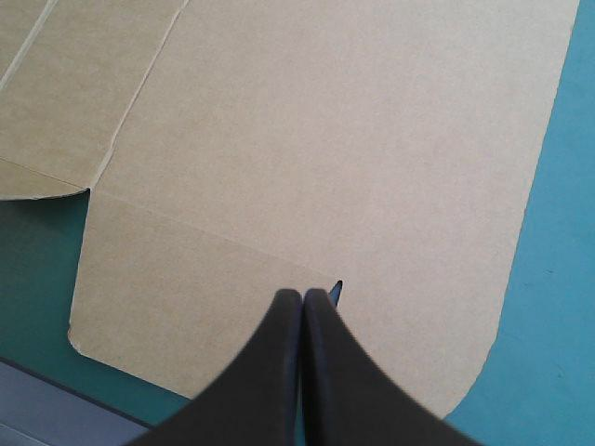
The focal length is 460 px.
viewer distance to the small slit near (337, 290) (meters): 0.293
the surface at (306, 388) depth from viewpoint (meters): 0.099
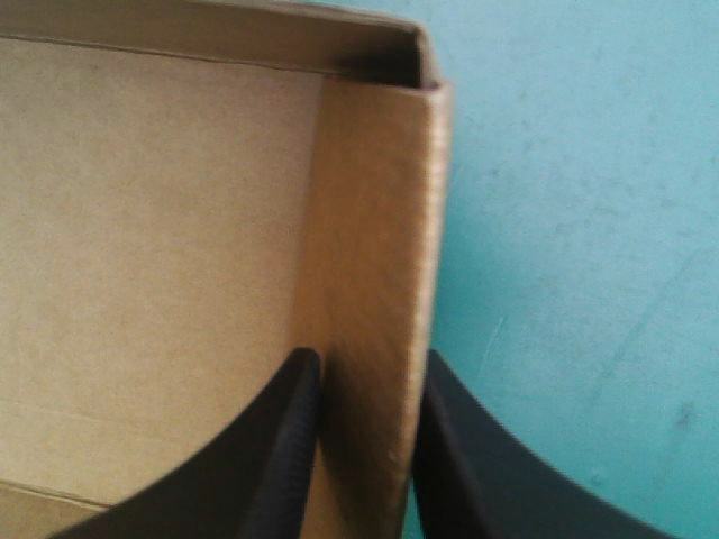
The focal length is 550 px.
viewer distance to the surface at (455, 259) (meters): 0.200
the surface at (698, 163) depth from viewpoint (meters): 0.187
